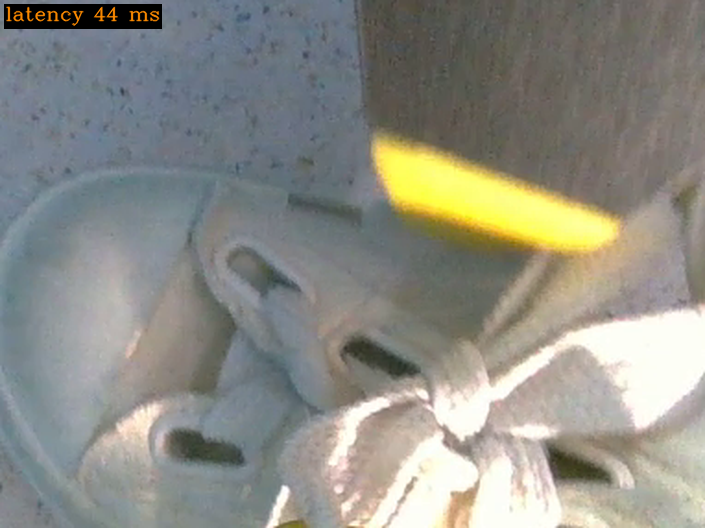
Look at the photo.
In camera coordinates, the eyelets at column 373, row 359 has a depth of 13.1 cm.
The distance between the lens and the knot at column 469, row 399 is 9.8 cm.
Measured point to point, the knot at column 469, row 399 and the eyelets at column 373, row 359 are 3.5 cm apart.
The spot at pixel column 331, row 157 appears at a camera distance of 21.2 cm.
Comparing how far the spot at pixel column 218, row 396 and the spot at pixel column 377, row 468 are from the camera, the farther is the spot at pixel column 218, row 396.
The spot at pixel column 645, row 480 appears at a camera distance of 9.9 cm.
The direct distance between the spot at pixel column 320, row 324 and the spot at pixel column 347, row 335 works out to 0.6 cm.
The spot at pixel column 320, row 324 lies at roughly 13.3 cm from the camera.
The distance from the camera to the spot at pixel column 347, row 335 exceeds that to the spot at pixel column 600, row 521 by 3.7 cm.
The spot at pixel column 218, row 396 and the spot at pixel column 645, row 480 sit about 7.5 cm from each other.
